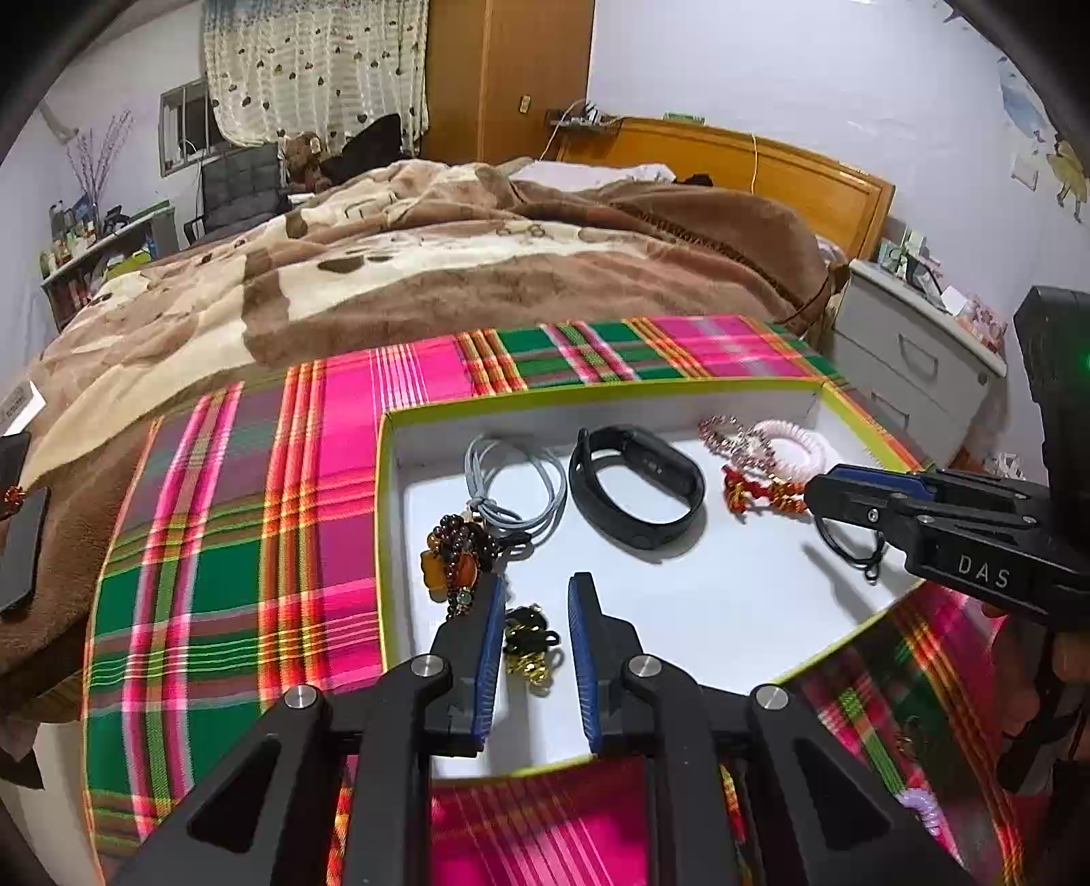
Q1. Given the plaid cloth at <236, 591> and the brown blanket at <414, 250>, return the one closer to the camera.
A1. Looks like the plaid cloth.

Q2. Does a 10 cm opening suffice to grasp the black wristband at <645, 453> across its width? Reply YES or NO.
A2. YES.

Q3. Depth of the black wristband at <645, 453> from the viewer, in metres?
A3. Approximately 0.196 m.

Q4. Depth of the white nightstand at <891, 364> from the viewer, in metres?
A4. It's about 0.612 m away.

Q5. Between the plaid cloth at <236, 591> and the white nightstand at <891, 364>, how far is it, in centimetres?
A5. It's about 101.3 cm.

